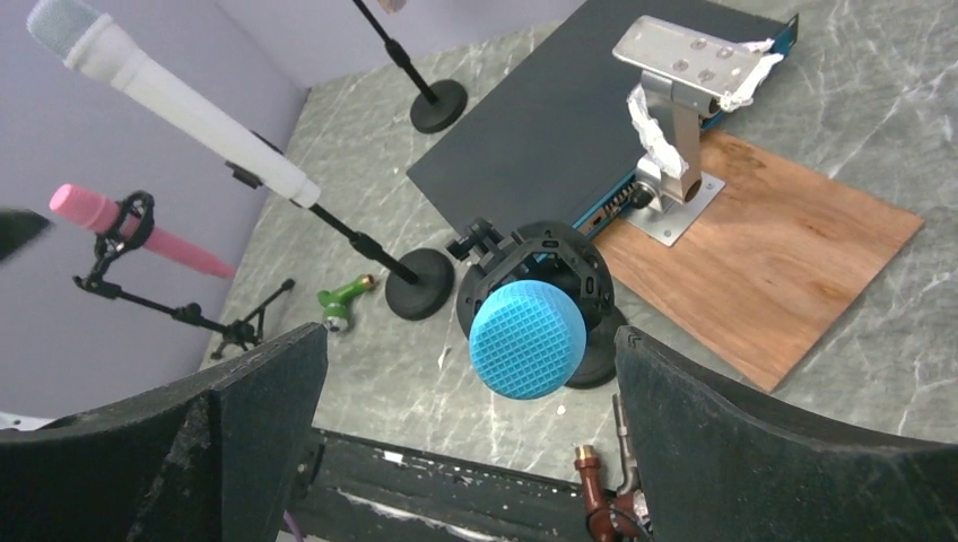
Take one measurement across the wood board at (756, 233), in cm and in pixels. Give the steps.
Physical size ≈ 22.1 cm
Endpoints: (676, 323), (813, 171)
Apparent size = √((813 − 676)² + (323 − 171)²) = 205 px
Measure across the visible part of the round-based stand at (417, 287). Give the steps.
Physical size ≈ 10.7 cm
Endpoints: (399, 317), (440, 253)
Apparent size = √((440 − 399)² + (317 − 253)²) = 76 px
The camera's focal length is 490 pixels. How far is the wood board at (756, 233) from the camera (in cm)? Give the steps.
Distance from the camera = focal length × physical size ÷ apparent size = 490 × 22.1 ÷ 205 = 52.8 cm
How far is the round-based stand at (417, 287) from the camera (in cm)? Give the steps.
Distance from the camera = focal length × physical size ÷ apparent size = 490 × 10.7 ÷ 76 = 69.0 cm
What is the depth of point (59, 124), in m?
0.73
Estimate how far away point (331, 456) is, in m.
0.66
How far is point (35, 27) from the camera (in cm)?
34.3
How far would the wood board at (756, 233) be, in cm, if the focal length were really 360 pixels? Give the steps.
Distance from the camera = focal length × physical size ÷ apparent size = 360 × 22.1 ÷ 205 = 38.8 cm
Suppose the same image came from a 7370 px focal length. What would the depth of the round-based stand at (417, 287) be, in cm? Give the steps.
Distance from the camera = focal length × physical size ÷ apparent size = 7370 × 10.7 ÷ 76 = 1037.6 cm
